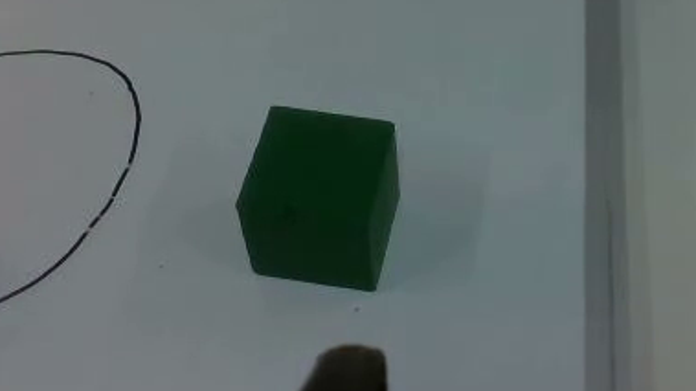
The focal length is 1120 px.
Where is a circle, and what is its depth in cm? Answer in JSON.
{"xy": [134, 133], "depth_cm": 48.9}
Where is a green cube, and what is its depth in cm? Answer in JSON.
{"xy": [320, 195], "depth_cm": 39.9}
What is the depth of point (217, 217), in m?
0.46
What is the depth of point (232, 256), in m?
0.44
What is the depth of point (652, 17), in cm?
53.1
